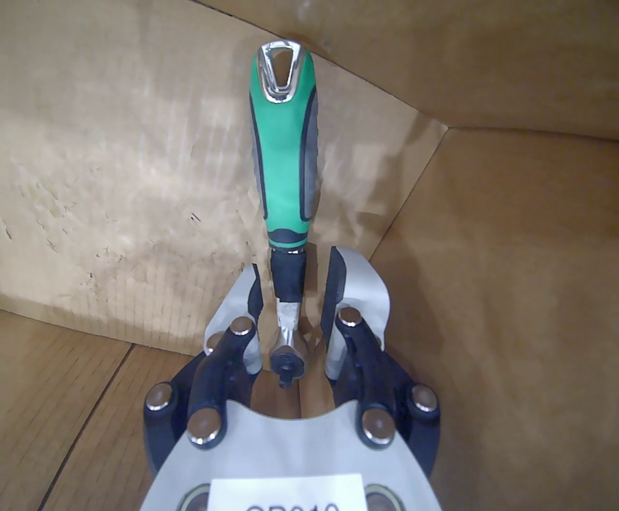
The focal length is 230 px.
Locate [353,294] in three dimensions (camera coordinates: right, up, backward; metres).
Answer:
(0.020, -0.017, -0.090)

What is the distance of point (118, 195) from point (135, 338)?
0.116m

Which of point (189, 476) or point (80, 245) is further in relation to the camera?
point (80, 245)

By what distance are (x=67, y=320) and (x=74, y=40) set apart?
0.605 ft

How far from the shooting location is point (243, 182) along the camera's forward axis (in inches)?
5.45

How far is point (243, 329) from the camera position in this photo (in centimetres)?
8.6

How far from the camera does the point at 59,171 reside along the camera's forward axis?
12.5 cm

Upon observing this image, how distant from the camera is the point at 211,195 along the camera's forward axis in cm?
14.0

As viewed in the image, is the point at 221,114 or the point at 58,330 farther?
the point at 58,330

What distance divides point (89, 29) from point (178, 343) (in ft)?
0.669

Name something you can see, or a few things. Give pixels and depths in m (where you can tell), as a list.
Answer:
- box wall [121, 144]: 0.123 m
- green handle [285, 154]

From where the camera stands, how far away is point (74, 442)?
0.418 ft

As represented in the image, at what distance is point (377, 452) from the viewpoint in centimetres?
5.4

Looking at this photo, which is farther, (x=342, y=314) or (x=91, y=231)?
(x=91, y=231)

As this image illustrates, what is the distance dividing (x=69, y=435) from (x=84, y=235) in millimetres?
123

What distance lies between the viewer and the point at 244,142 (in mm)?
128

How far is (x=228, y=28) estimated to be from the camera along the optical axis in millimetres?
104

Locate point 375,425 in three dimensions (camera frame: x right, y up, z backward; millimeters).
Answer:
(18, -43, -56)
